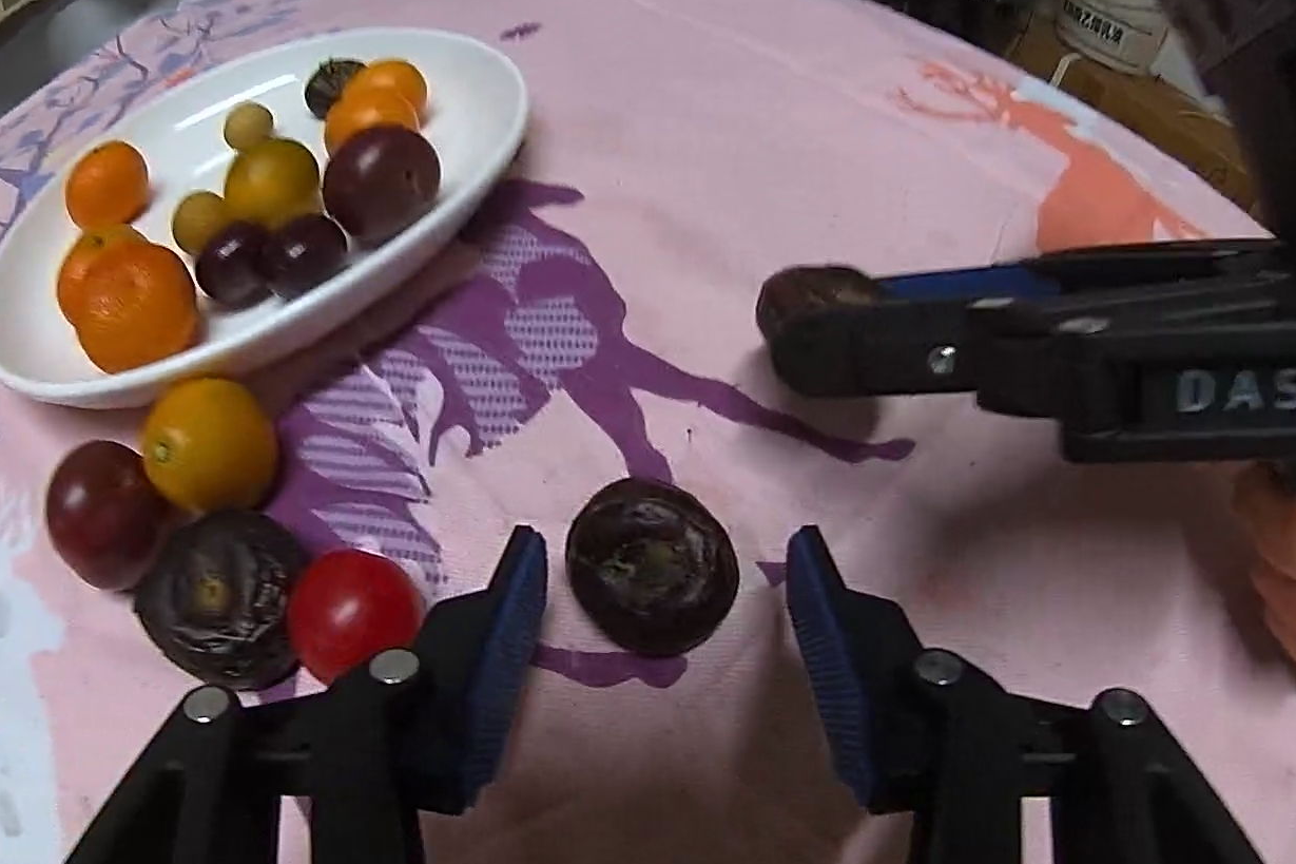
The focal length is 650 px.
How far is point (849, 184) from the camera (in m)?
0.245
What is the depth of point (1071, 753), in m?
0.061
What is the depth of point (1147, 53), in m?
0.890
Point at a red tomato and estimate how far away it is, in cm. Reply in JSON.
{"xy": [352, 614], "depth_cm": 11.2}
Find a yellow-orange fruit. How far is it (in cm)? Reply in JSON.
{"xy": [210, 445], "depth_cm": 12.8}
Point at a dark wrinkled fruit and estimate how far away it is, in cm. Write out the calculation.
Pixel: (653, 582)
Edges: (586, 504), (714, 631)
Apparent size = sqrt((714 - 586)^2 + (631 - 504)^2) = 180 px
Actual size: about 3.8 cm
Depth = focal length * actual size / apparent size = 650 * 3.8 / 180 = 13.7 cm
